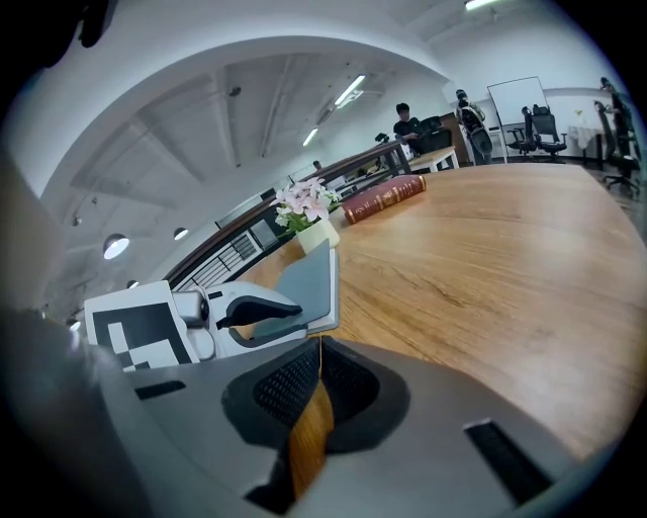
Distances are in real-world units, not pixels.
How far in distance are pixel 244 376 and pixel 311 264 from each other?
0.257m

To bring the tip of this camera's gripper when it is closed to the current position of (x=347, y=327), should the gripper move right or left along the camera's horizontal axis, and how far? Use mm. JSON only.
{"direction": "right", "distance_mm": 36}

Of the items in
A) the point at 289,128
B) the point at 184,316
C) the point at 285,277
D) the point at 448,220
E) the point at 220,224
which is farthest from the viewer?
the point at 220,224

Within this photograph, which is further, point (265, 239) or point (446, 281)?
point (265, 239)

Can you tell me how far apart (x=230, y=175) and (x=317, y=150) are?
129.32 inches

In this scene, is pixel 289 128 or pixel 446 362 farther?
pixel 289 128

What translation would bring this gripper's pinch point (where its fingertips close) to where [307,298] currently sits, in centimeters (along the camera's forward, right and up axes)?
(11.2, -1.4, -0.3)

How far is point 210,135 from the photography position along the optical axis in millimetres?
2401

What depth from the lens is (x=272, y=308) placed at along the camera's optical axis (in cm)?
16.8

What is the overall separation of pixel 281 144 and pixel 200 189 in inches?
125.40

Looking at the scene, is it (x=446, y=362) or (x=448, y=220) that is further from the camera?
(x=448, y=220)

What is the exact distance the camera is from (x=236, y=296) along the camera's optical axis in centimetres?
14.3

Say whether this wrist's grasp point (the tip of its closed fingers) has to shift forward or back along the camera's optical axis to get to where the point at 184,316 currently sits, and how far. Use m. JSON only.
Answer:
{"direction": "back", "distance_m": 0.023}

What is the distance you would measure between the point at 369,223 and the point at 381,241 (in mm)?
130

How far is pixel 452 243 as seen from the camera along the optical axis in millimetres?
183

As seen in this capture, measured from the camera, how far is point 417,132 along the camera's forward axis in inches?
56.17

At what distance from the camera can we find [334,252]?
0.304m

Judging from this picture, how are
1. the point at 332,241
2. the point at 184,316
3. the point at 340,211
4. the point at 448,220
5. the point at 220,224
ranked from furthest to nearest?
the point at 220,224, the point at 340,211, the point at 332,241, the point at 448,220, the point at 184,316

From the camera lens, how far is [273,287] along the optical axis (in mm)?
363

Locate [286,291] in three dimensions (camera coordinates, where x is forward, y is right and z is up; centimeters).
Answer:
(27.5, -6.6, -5.8)

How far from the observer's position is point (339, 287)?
0.775 feet

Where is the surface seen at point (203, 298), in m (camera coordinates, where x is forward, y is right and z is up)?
(0.102, -0.094, -0.030)

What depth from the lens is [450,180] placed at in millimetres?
371

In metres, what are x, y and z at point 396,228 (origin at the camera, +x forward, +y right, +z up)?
(0.303, 0.159, 0.070)

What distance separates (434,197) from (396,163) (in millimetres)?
1215

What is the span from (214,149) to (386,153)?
4326 mm

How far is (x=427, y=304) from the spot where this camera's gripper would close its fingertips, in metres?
0.122
